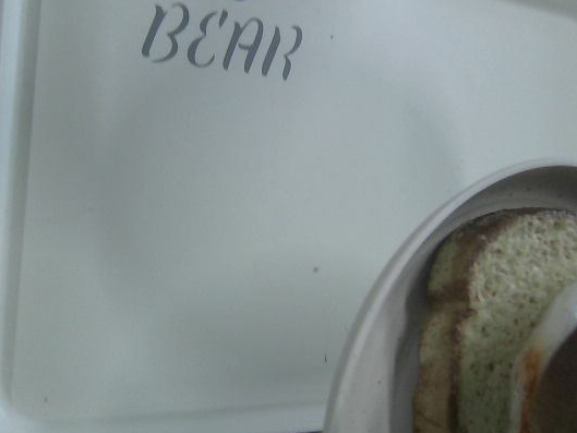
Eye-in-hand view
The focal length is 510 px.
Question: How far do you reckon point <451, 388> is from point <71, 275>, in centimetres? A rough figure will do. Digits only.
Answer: 17

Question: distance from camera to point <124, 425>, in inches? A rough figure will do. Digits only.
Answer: 10

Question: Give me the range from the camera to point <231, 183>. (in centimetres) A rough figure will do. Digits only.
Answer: 26

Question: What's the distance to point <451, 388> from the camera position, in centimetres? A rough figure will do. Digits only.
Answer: 17

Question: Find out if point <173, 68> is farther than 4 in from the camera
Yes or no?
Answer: yes

